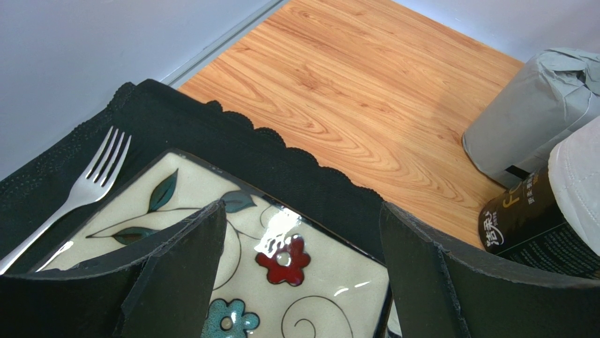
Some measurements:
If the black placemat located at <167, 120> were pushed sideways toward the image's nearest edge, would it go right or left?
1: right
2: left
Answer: 2: left
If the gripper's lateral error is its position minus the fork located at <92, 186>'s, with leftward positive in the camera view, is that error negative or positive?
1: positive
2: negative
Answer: 2: negative
